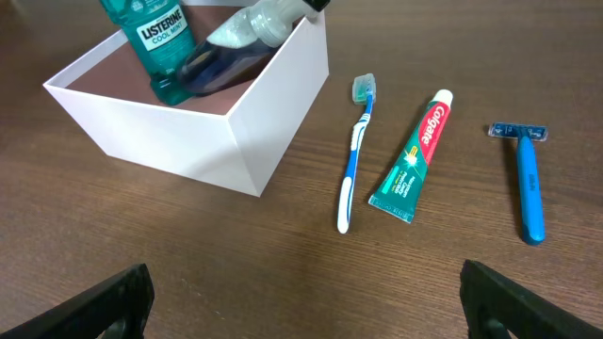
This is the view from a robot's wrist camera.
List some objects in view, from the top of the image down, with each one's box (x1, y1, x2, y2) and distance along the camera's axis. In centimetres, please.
green mouthwash bottle: [100, 0, 195, 105], 32.0 cm
clear plastic bottle: [178, 0, 328, 96], 29.4 cm
white box: [43, 13, 329, 197], 21.4 cm
blue white toothbrush: [337, 73, 376, 234], 32.5 cm
toothpaste tube: [369, 89, 453, 223], 23.6 cm
blue razor: [488, 122, 548, 245], 21.4 cm

